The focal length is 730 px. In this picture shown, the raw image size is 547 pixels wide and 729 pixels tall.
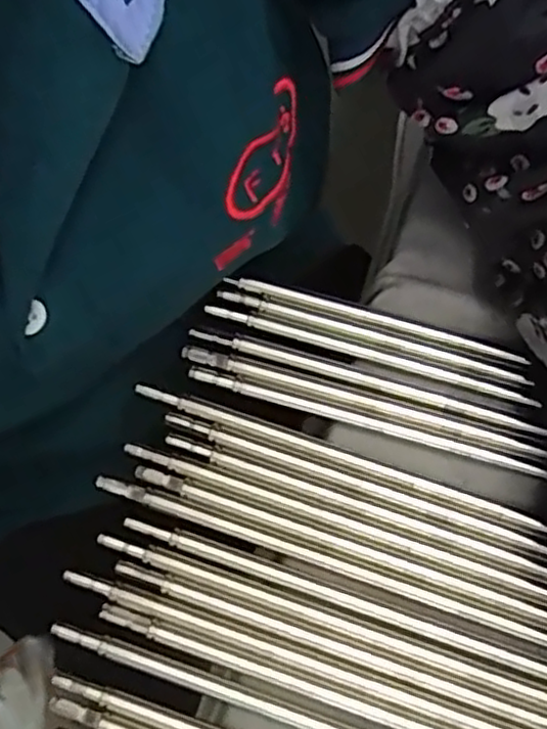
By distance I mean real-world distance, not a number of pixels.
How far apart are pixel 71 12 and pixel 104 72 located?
0.014 meters

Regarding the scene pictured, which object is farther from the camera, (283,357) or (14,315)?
(283,357)

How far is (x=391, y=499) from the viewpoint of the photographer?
10.92 inches

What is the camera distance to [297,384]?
0.293 meters

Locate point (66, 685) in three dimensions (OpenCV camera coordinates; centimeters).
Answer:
(-7.2, 11.2, 24.9)

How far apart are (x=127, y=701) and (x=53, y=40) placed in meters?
0.205

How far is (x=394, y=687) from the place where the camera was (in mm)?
254

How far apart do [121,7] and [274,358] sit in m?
0.154

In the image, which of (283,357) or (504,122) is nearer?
(504,122)

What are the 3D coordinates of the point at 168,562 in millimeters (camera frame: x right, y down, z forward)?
(-39, 73, 265)

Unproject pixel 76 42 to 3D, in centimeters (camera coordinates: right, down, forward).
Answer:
(-4.5, -7.4, 17.2)

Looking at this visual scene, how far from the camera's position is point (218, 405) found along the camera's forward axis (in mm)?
288

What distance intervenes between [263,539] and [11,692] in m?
0.100

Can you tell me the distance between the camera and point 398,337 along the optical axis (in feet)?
0.986

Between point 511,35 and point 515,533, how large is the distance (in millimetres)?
171

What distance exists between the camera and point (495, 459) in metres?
0.287

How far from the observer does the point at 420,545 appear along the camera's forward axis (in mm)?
271

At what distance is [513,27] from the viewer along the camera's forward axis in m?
0.193

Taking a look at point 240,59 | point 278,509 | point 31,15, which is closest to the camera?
point 31,15

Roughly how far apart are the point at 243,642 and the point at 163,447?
7.9 cm

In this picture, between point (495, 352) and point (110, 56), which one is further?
point (495, 352)

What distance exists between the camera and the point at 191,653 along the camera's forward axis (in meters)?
0.255

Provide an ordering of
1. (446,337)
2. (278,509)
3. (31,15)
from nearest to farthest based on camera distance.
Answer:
(31,15) < (278,509) < (446,337)
